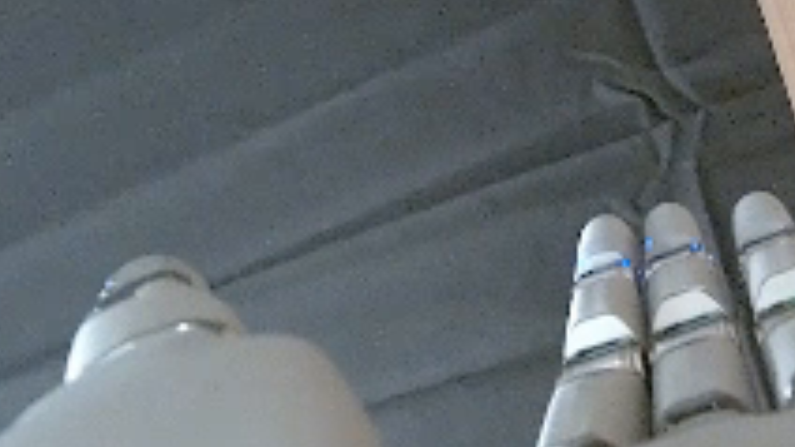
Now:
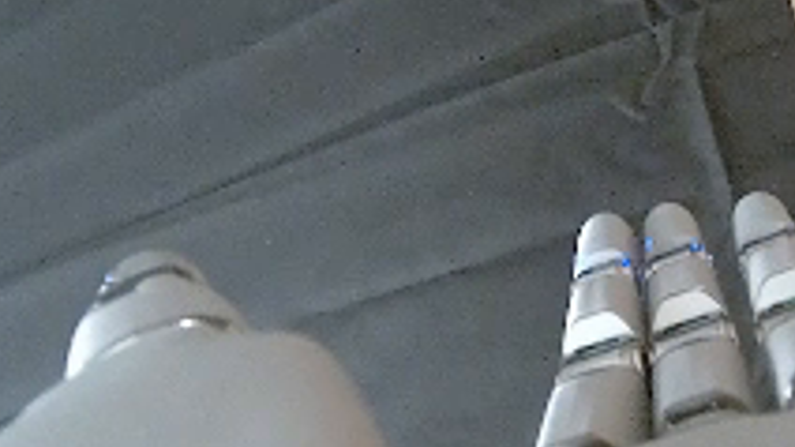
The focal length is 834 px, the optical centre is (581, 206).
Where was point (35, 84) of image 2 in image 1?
[12, 176]
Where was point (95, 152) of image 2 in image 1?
[76, 248]
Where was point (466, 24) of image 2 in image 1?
[462, 122]
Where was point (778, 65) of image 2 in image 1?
[778, 170]
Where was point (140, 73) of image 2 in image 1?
[123, 166]
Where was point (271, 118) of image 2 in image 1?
[261, 216]
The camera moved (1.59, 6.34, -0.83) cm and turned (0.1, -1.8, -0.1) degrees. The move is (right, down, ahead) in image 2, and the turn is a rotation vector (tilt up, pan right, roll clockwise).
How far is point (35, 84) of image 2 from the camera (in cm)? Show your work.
Same point in image 1: (12, 176)
Lens distortion: small, but non-square pixels can throw off triangulation
Estimated depth ≈ 61.0 cm
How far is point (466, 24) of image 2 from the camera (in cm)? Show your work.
Same point in image 1: (462, 122)
Lens distortion: small, but non-square pixels can throw off triangulation
Estimated depth ≈ 56.6 cm
